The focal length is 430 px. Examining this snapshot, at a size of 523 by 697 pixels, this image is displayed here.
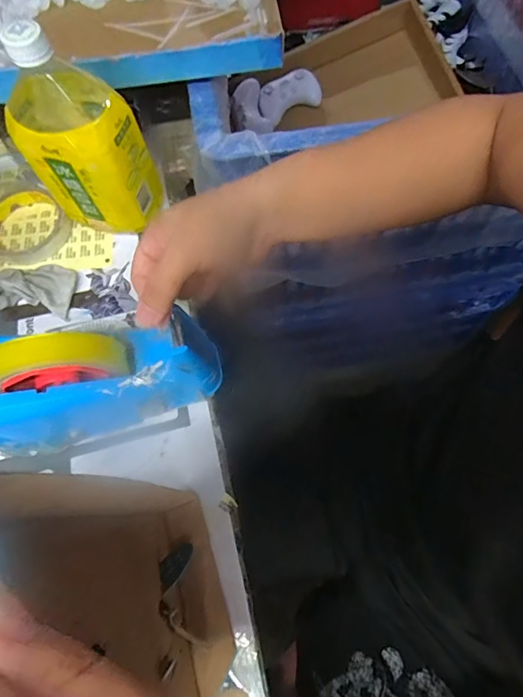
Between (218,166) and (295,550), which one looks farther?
(295,550)

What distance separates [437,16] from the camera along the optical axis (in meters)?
0.82

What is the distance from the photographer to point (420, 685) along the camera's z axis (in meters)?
0.45

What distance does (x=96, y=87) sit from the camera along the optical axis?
14.99 inches

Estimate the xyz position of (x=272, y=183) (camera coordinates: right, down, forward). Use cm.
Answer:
(0.9, -11.3, 28.2)

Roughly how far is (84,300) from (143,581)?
0.28m

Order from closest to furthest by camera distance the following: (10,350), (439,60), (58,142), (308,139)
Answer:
(10,350) → (58,142) → (308,139) → (439,60)

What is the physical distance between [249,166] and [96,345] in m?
0.22

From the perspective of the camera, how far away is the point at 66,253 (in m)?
0.48

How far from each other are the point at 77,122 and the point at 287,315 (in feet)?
1.47

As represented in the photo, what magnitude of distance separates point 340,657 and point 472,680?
14.5 cm

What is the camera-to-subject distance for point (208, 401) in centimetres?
40.9

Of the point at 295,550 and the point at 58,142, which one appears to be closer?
the point at 58,142

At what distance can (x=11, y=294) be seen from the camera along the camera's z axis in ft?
1.50

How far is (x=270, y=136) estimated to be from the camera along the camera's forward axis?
15.45 inches

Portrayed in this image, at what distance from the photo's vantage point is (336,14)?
80.9cm

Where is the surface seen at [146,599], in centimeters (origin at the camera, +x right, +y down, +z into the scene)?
(-7.3, 16.2, 29.8)

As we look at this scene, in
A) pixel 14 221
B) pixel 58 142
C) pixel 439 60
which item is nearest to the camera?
pixel 58 142

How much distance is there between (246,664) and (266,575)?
9.17 inches

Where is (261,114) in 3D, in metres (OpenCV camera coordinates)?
(0.005, -0.423, 0.744)

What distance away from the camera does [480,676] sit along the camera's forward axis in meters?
0.45

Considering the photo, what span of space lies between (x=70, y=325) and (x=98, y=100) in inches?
8.57

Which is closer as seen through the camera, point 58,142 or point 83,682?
point 83,682
